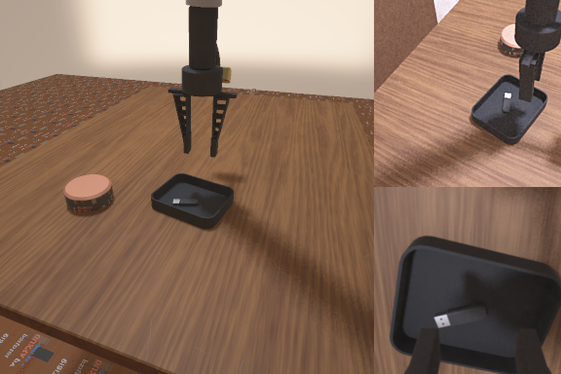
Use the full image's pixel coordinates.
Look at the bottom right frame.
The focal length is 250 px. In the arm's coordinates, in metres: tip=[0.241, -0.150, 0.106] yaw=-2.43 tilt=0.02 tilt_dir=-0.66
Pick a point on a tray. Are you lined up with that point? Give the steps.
Tray: at (469, 285)
Going straight down, the gripper lands at: (478, 272)
Gap right in the picture ≈ -0.008 m
Gap up in the picture ≈ -0.013 m
Picture right, in the arm's axes = (cos(yaw), sin(yaw)) = (cos(-2.43), sin(-2.43)) = (-0.757, -0.653)
Picture up, in the arm's axes = (-sin(yaw), cos(yaw)) = (0.653, -0.757)
Move = gap right * picture right + gap up * picture up = -0.008 * (-0.757, -0.653) + (-0.013) * (0.653, -0.757) = (-0.002, 0.015) m
Goal = tip + move = (0.241, -0.150) + (-0.002, 0.015) = (0.239, -0.135) m
Length of the move = sqrt((-0.002)^2 + 0.015^2) = 0.015 m
Lined up (within 0.02 m)? 0.015 < 0.02, so yes
